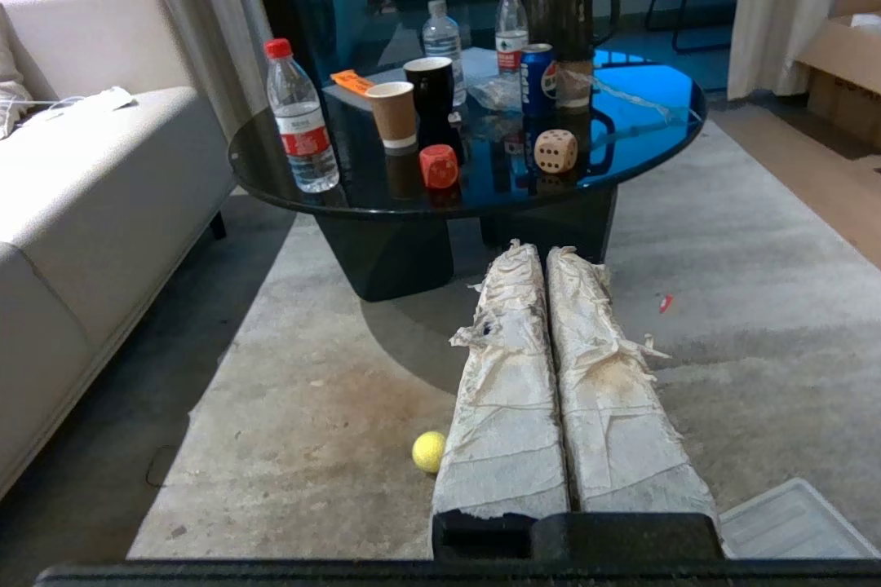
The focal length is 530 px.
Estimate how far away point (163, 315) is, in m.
1.323
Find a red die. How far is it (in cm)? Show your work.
Pixel: (439, 165)
Edges: (435, 145), (443, 188)
Span in pixels = √((443 − 435)² + (188 − 145)²) = 44 px
Real span ≈ 6.1 cm
Depth = focal length × real span / span in pixels = 530 × 6.1 / 44 = 73.5 cm
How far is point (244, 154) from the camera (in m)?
0.957
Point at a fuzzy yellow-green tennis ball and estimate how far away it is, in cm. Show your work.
Pixel: (427, 449)
Edges: (422, 470), (433, 431)
Span in pixels = √((433 − 422)² + (470 − 431)²) = 41 px
Real span ≈ 6.3 cm
Depth = focal length × real span / span in pixels = 530 × 6.3 / 41 = 81.4 cm
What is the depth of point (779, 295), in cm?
117.7
